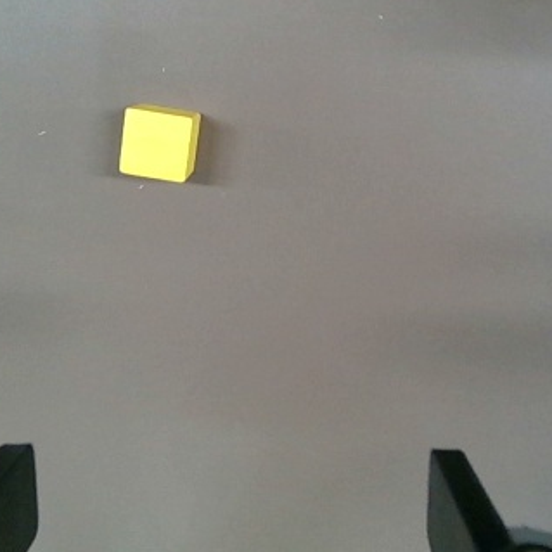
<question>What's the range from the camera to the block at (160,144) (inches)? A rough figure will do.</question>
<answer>19 inches</answer>
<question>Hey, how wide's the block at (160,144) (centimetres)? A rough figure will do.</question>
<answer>6 centimetres</answer>
